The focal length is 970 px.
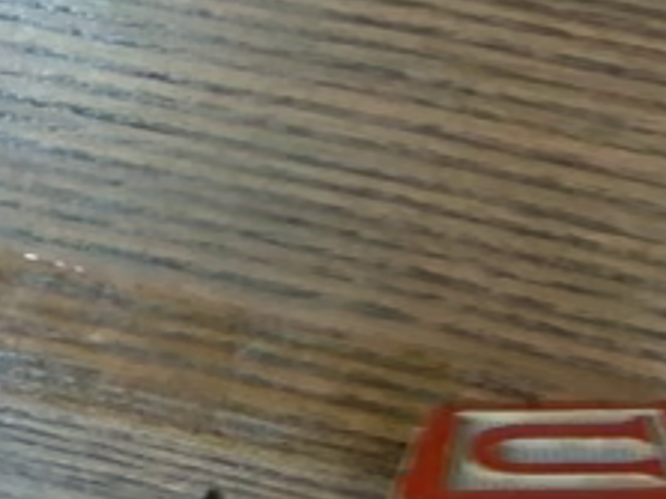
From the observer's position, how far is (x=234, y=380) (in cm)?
12.0

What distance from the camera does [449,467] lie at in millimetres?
100

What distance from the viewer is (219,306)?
4.69 inches

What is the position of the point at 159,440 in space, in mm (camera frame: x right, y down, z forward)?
(-21, 23, 123)

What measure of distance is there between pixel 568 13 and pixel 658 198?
0.023m

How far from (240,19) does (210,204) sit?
2.2cm

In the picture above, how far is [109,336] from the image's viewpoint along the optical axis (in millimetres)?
123

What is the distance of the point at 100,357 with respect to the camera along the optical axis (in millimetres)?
123

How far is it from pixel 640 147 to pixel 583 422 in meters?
0.032

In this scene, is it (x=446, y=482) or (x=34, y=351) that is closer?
(x=446, y=482)

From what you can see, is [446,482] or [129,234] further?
[129,234]

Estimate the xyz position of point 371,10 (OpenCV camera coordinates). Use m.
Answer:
(0.005, -0.027, 0.110)

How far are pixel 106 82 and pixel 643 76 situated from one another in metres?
0.063

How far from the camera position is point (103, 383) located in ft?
0.406

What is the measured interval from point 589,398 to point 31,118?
7.4 centimetres

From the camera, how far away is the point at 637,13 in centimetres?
10.4

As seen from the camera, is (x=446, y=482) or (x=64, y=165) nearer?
(x=446, y=482)

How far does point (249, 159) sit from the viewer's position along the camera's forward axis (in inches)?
4.56

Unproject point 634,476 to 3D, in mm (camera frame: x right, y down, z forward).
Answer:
(30, 22, 93)

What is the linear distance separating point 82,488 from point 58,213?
34 millimetres

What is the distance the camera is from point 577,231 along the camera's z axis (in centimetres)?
10.9
